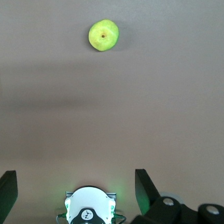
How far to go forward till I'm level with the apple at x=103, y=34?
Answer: Around 0.359 m forward.
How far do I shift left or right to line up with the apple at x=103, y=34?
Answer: Roughly 0.050 m right for the apple at x=103, y=34.
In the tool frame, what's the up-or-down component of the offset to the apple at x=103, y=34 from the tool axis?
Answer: The apple at x=103, y=34 is 0.184 m up.
